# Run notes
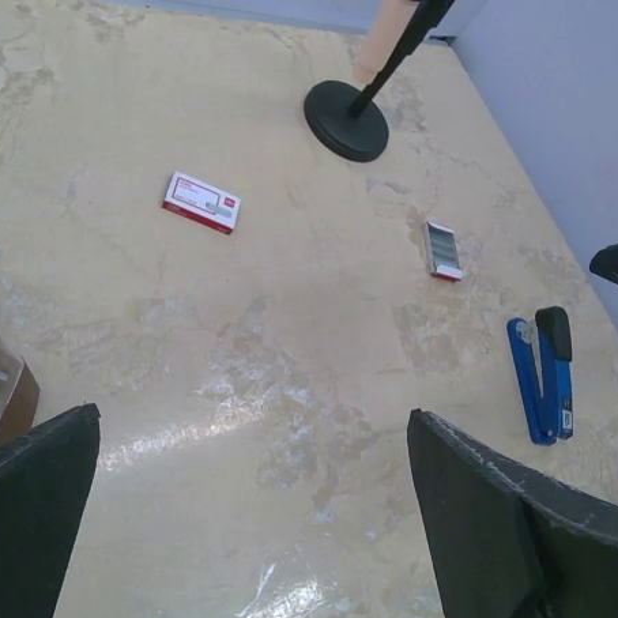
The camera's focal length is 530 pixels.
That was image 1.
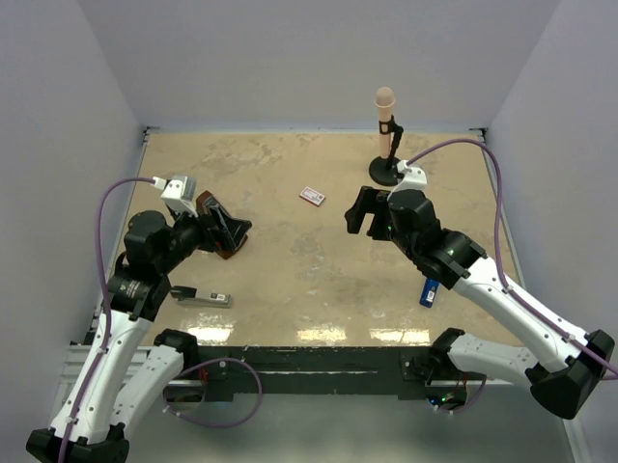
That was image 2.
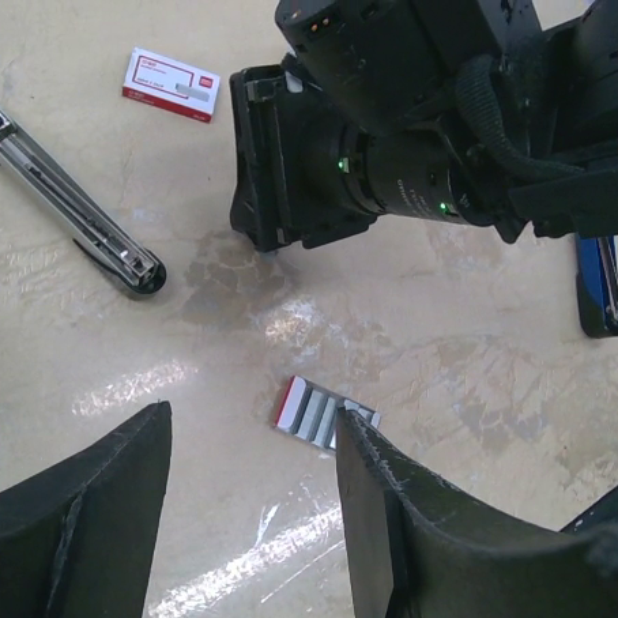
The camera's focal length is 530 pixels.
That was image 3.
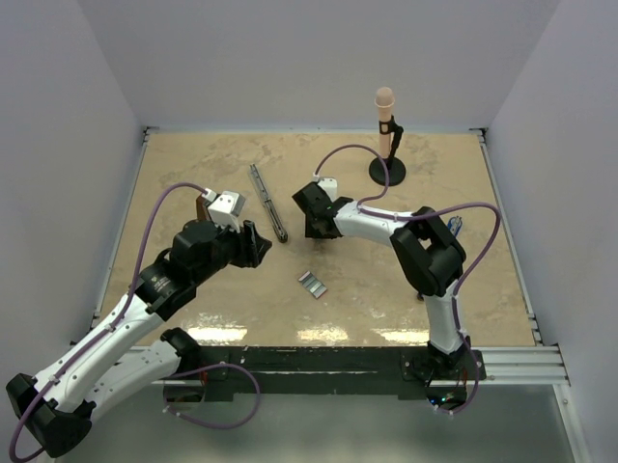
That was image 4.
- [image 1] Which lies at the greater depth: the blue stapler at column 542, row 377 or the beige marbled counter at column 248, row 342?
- the blue stapler
